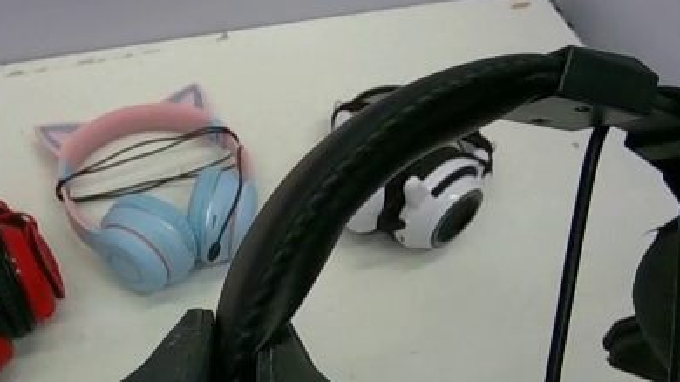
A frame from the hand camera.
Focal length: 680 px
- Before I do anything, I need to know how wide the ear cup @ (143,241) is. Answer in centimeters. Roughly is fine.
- Around 8 cm.
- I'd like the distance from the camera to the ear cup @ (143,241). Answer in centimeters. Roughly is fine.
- Around 54 cm.
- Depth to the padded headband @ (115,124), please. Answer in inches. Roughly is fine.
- Around 26 in.
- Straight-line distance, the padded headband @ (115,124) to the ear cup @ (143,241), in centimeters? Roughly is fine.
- Around 18 cm.
